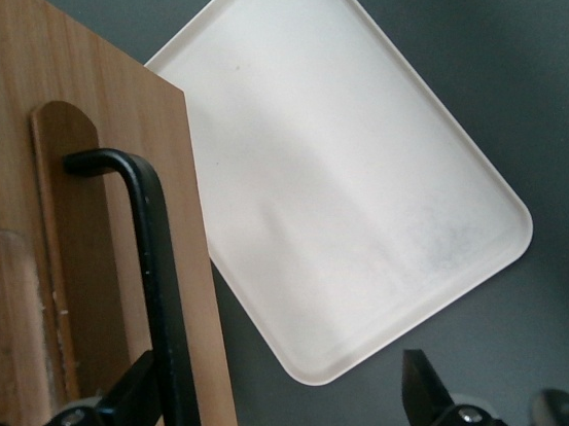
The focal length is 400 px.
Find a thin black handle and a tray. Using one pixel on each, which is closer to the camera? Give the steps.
Thin black handle: at (158, 277), depth ≈ 13.6 cm
Tray: at (357, 212), depth ≈ 38.3 cm
Compare the depths: 13.6 < 38.3
Closer to the camera: thin black handle
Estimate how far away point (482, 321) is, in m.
0.36
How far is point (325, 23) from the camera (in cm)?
38.9
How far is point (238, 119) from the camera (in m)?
0.41
